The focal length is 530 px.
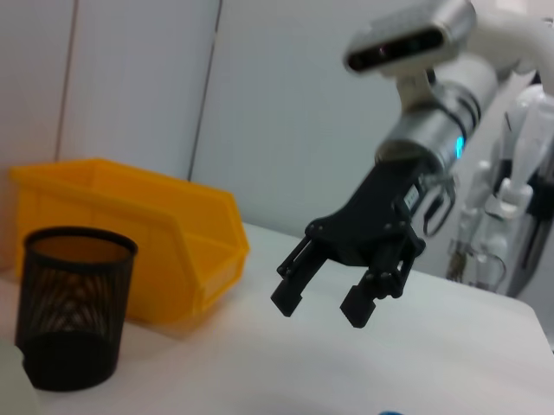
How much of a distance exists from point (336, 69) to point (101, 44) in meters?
0.402

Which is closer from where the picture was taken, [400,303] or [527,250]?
[400,303]

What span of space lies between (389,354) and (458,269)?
2038 mm

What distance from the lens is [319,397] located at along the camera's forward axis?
0.455m

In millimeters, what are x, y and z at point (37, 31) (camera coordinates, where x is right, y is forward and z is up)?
(-227, 518, 173)

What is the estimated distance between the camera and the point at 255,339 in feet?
1.744

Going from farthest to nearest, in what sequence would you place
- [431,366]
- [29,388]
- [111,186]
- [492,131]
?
[492,131]
[111,186]
[431,366]
[29,388]

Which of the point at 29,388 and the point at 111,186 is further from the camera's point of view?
the point at 111,186

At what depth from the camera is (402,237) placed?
0.378m

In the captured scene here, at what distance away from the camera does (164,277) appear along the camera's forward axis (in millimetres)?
493

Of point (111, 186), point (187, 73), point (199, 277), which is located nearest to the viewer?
point (199, 277)

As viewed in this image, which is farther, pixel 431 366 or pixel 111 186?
pixel 111 186

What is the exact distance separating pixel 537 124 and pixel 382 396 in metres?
1.594

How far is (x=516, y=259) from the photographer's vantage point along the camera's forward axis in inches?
79.26

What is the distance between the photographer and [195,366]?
1.522 feet

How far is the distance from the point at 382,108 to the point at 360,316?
0.553 meters

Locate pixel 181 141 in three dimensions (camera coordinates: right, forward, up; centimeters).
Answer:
(-15.6, 91.4, 11.8)

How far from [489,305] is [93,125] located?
1.964ft

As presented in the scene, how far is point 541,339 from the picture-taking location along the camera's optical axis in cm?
68.3

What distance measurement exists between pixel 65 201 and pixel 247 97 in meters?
0.491

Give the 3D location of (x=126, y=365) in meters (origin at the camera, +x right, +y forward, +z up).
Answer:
(-0.121, 0.444, -0.131)

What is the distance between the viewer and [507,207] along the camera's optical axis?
1.806m

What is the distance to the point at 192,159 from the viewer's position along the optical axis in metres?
0.985
